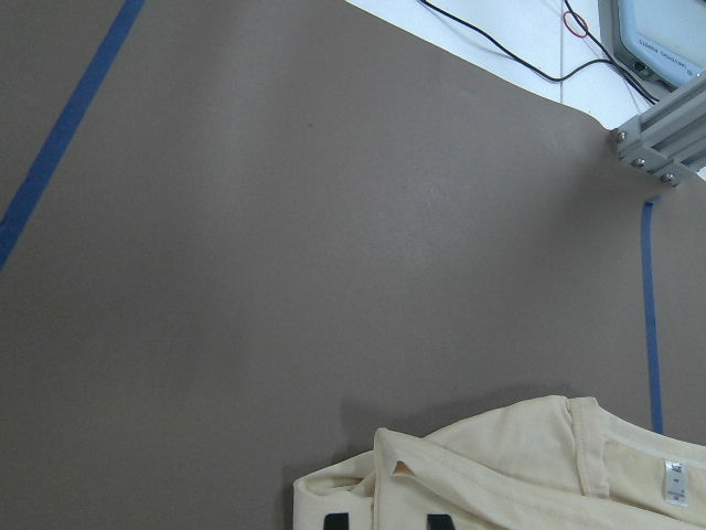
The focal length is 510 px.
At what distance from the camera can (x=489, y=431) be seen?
287mm

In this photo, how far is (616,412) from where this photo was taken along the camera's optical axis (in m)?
0.333

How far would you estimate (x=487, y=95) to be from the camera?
392mm

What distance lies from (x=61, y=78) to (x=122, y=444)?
19.0 centimetres

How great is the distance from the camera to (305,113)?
0.322m

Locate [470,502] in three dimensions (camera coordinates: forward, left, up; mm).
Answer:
(270, -62, -124)

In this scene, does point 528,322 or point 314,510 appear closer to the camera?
point 314,510

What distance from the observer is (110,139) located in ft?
0.880

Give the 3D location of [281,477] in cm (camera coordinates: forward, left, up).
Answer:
(24.3, 3.4, -9.9)

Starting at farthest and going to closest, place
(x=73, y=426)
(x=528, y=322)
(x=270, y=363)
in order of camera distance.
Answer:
(x=528, y=322)
(x=270, y=363)
(x=73, y=426)

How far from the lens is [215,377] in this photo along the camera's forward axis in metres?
0.247

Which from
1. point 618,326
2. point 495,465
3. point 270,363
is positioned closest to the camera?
point 270,363

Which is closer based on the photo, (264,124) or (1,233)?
(1,233)

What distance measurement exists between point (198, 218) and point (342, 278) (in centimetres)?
8.5

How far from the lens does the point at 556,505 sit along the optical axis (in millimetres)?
290

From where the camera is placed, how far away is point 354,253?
0.984ft

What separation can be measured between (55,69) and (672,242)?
44.9cm

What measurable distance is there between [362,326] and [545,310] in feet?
0.440

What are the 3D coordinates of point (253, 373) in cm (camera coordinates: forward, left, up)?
(25.4, 5.0, -5.2)

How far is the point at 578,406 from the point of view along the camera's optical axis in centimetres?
30.9

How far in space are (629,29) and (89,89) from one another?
67.2 centimetres

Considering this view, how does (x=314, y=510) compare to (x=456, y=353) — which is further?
(x=456, y=353)

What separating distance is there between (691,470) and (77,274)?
38.8 centimetres
